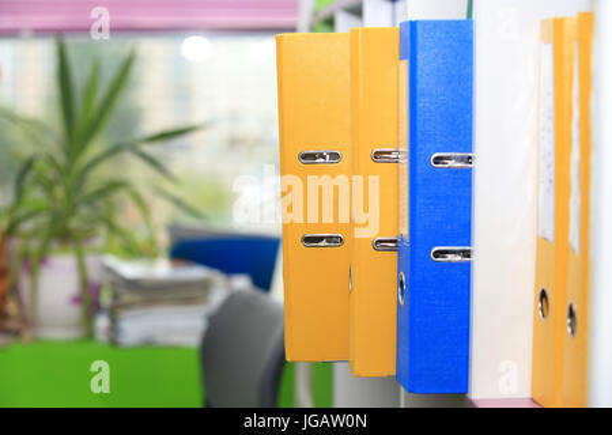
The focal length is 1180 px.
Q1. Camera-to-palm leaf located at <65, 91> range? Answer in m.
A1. 3.16

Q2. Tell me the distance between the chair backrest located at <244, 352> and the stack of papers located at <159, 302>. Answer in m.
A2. 0.65

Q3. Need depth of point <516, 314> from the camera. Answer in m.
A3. 1.60

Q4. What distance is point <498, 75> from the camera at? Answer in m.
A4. 1.57

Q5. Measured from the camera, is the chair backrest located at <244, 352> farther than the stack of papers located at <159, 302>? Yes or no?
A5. No.

